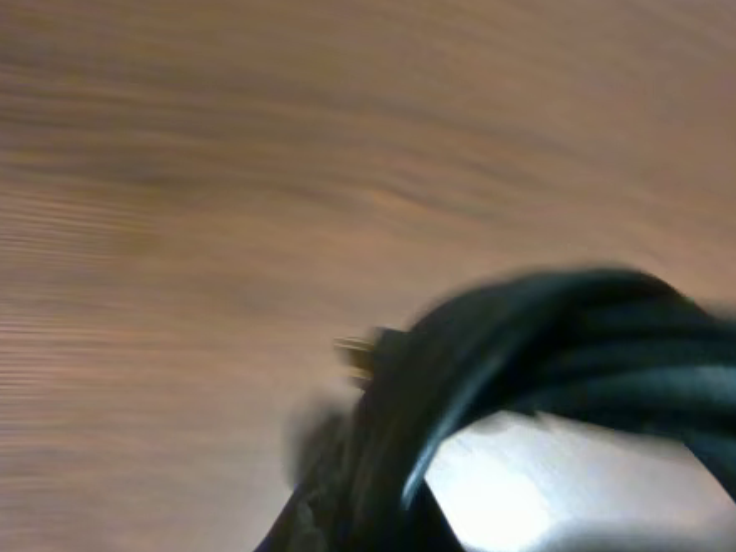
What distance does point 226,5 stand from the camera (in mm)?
223

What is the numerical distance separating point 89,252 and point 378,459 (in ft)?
0.547

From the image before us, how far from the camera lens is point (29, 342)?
19.5cm

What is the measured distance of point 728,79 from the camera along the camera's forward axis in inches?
14.07

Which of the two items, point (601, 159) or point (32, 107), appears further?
point (601, 159)

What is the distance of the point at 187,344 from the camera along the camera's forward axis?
8.57 inches

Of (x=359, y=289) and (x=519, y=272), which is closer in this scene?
(x=359, y=289)

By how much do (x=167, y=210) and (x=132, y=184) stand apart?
0.016 meters

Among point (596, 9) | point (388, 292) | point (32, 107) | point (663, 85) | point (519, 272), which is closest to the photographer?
point (32, 107)

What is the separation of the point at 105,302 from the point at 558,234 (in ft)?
0.738

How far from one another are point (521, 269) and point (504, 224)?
0.026 metres

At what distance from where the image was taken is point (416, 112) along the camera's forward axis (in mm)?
260

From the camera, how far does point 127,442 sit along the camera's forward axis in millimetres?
208

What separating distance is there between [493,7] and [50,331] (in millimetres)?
254

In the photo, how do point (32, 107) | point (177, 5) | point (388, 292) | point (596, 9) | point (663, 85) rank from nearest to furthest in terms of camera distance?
point (32, 107) < point (177, 5) < point (388, 292) < point (596, 9) < point (663, 85)

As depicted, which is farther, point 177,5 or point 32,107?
point 177,5

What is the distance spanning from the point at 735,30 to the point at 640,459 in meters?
0.292

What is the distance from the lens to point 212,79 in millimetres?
221

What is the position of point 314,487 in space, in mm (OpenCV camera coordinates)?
(-7, 29, 74)

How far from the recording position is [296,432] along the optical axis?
0.774 feet

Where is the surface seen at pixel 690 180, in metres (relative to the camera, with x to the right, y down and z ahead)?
(0.205, -0.061, 0.341)

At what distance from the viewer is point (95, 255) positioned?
0.670 ft

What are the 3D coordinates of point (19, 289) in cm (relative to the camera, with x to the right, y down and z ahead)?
(-12.5, 0.5, 19.4)
